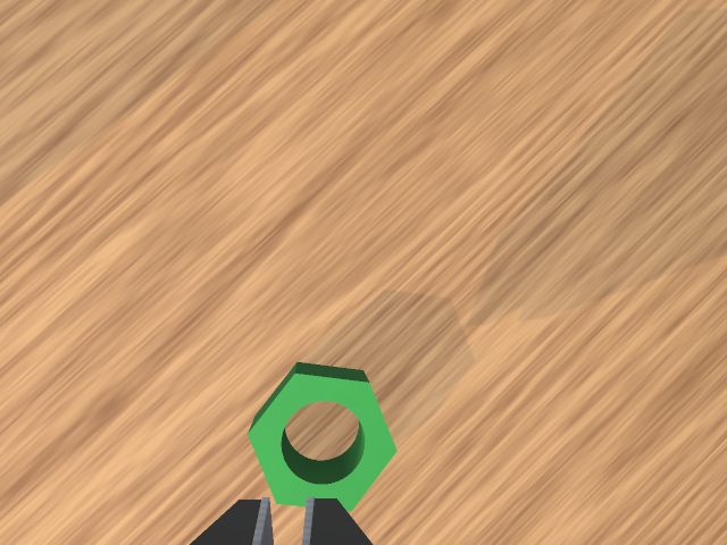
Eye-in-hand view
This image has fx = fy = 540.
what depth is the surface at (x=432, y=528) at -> 6.0 in
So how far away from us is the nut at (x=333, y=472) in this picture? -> 5.5 in
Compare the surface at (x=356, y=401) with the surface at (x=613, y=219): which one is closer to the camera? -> the surface at (x=356, y=401)
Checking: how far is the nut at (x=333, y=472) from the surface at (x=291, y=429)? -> 0.7 in
